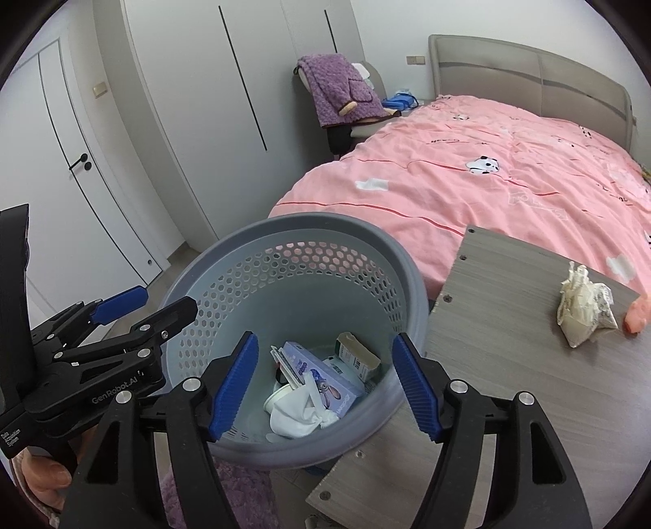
does the spot at x=273, y=264 sit closer to the lens than the spot at x=225, y=97 does
Answer yes or no.
yes

does the spot at x=341, y=308 sit closer to the lens than the spot at x=395, y=200 does
Answer yes or no.
yes

does the spot at x=345, y=193 sit closer to the lens than the spot at x=474, y=218 does
Answer yes or no.
no

Distance of the spot at x=408, y=358 from camera < 20 centimetres? Answer yes or no.
yes

In three-dimensional space, how far apart are the spot at x=408, y=358 and the spot at x=395, y=200? Tell me briefly.
Looks like 39.4 centimetres.

Any idea how far the spot at x=225, y=97 is from the spot at x=474, y=218? Answer in a sentence.
It comes to 122.4 centimetres.

From the spot at x=273, y=264, how far is the spot at x=341, y=308? Tell me briefly.
Estimated: 11.3 centimetres.

